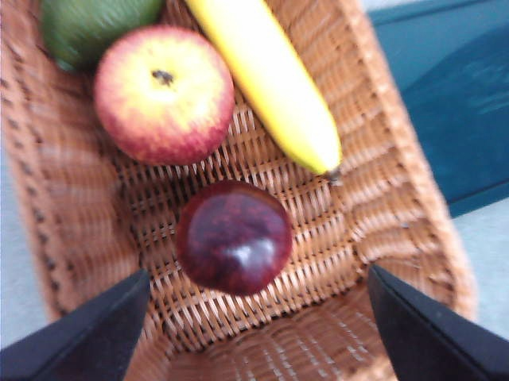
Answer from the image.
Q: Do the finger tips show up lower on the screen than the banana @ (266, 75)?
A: Yes.
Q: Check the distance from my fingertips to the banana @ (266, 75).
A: 12.3 cm, roughly.
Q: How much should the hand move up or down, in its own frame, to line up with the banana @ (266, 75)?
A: Move the gripper 6.1 cm up.
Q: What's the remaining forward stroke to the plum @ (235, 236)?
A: 4.4 cm.
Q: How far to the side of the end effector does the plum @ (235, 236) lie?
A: Best guess: 1.3 cm left.
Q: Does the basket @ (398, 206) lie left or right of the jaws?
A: Right for the basket @ (398, 206).
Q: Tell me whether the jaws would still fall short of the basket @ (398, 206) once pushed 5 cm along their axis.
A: yes
